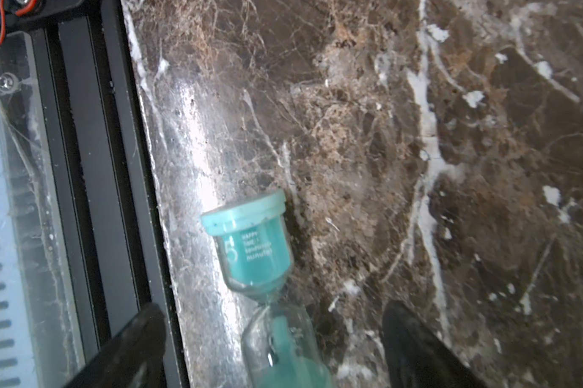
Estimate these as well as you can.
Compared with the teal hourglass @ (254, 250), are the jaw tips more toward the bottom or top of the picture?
Bottom

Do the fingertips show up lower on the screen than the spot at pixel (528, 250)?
Yes

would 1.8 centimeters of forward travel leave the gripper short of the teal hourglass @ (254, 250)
Yes

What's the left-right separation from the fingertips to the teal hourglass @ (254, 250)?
Left 0.9 centimeters

